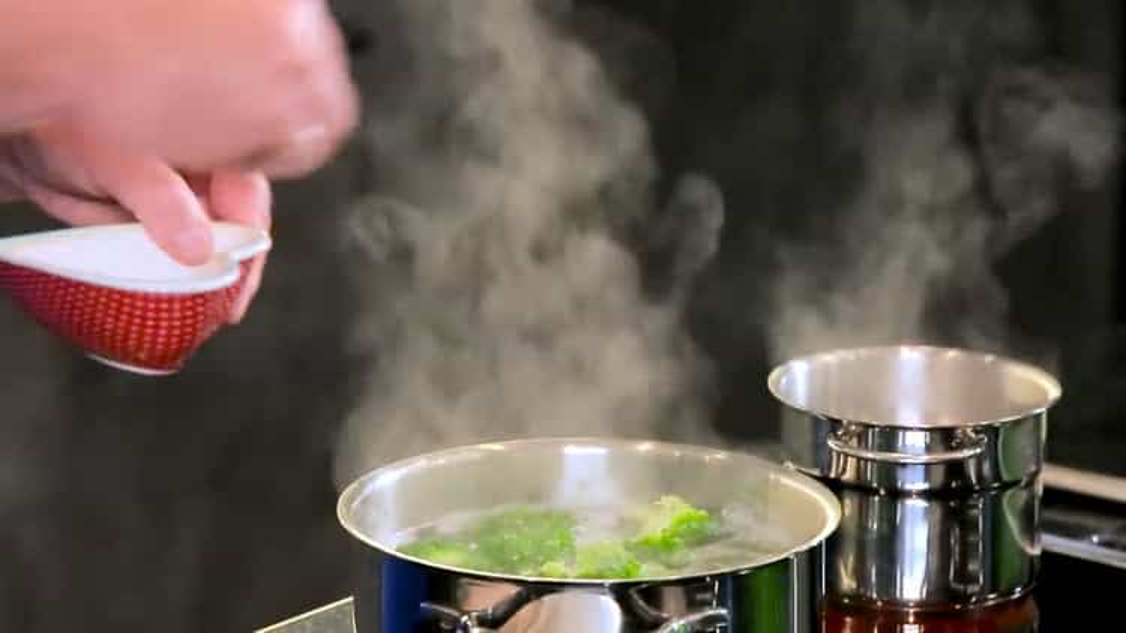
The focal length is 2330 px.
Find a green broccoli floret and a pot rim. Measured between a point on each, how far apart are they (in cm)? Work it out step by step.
Green broccoli floret: at (524, 540), depth ≈ 104.1 cm
Pot rim: at (701, 450), depth ≈ 108.7 cm
Difference in the image plane ≈ 9.0 cm
Depth difference = 108.7 − 104.1 = 4.6 cm
Total distance = √(difference in the image plane² + depth difference²) = √(9.0² + 4.6²) = 10.1 cm
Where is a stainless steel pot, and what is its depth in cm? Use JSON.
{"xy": [922, 468], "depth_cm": 110.3}
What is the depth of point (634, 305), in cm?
138.7
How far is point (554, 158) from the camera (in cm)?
131.4
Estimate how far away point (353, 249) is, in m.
1.18
